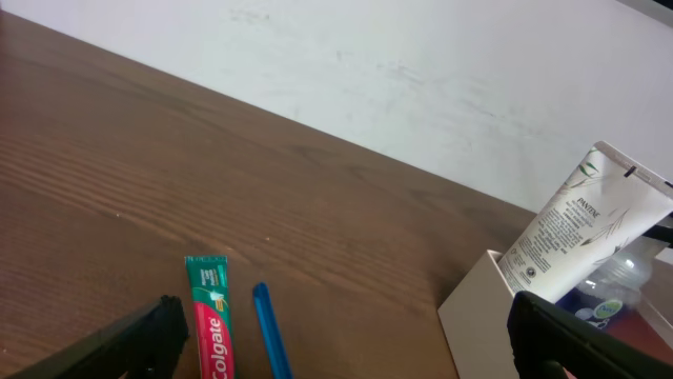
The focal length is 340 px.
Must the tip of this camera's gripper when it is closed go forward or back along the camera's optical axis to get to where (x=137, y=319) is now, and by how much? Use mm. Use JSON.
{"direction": "back", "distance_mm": 21}

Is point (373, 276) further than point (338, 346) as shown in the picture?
Yes

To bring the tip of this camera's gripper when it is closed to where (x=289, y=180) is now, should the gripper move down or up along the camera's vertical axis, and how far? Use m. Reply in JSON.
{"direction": "up", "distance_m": 0.047}

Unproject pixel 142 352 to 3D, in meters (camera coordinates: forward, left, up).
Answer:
(0.076, 0.044, -0.036)

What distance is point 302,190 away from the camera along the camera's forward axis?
1.463 ft

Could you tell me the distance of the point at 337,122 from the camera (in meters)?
0.61

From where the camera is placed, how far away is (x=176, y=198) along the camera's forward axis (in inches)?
13.77

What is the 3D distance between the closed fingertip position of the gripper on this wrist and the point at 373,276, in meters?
0.28

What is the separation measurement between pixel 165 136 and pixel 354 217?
0.856ft

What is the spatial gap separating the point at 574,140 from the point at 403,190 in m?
0.33

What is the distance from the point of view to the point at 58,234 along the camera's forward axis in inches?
10.60

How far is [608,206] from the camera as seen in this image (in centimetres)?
24.2

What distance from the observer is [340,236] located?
0.40 meters

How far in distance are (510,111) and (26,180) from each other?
0.65m

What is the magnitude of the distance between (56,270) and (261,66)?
422 millimetres

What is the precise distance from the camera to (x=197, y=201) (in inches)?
14.09

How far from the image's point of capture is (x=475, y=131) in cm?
60.2

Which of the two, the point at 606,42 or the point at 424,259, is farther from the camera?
the point at 606,42

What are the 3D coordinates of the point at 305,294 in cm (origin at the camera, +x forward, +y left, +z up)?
(31.3, 3.1, -9.5)

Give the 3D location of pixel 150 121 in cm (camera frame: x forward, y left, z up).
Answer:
(44.5, 24.8, 9.1)

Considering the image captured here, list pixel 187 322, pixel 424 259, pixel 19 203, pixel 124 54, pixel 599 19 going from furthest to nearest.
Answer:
1. pixel 124 54
2. pixel 599 19
3. pixel 424 259
4. pixel 19 203
5. pixel 187 322

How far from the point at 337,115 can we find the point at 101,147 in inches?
14.03

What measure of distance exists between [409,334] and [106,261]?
0.27m

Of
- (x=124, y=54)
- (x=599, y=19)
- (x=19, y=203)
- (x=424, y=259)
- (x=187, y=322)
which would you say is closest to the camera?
(x=187, y=322)

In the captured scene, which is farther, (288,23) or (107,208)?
(288,23)

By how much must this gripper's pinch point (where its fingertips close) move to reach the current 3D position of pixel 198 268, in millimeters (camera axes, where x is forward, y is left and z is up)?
(184, 115, -30)

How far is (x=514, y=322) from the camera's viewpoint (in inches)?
3.65
